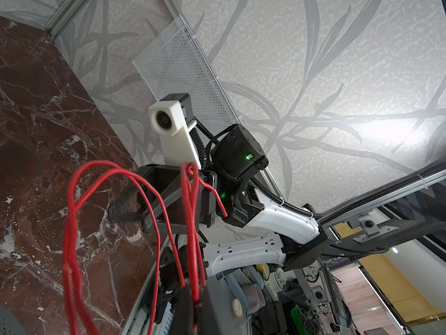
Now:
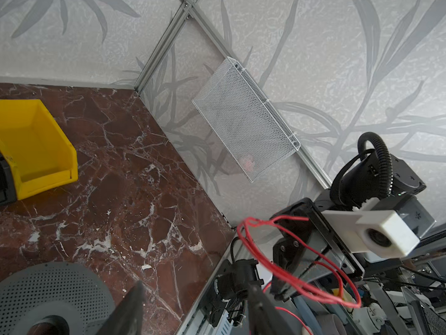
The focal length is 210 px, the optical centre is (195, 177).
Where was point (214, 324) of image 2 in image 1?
[158, 321]
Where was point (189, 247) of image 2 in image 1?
[127, 238]
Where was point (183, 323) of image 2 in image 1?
[123, 330]
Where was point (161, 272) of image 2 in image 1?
[94, 273]
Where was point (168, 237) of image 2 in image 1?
[101, 229]
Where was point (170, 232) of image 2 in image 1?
[103, 223]
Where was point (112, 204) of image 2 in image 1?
[14, 188]
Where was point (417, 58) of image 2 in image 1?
[342, 63]
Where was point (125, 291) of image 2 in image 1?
[42, 309]
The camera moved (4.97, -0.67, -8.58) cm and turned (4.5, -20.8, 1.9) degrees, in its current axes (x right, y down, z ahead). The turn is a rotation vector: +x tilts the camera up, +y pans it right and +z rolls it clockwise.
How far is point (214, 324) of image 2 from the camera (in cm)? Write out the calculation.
In image 1: (158, 321)
Lens distortion: small, but non-square pixels can throw off triangulation
Depth ~ 55.3 cm
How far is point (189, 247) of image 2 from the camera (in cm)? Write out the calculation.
In image 1: (127, 238)
Lens distortion: small, but non-square pixels can throw off triangulation
Depth ~ 65.1 cm
